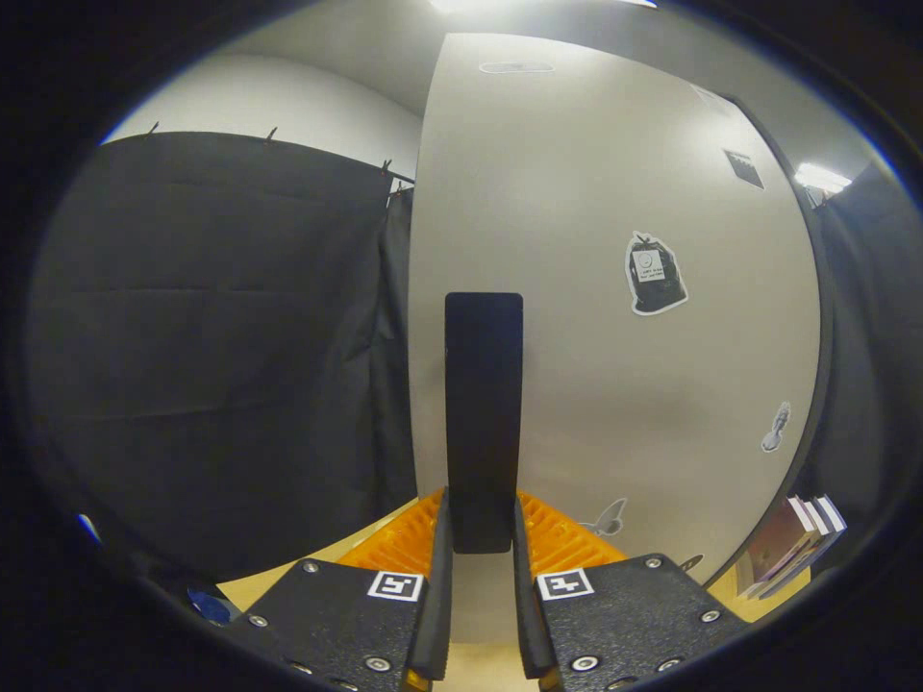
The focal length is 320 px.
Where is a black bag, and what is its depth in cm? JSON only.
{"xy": [656, 282], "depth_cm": 14.7}
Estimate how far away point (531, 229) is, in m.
0.157
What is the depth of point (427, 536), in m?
0.096
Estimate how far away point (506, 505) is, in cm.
12.1
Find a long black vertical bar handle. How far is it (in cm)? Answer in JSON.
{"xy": [481, 313], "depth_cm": 11.4}
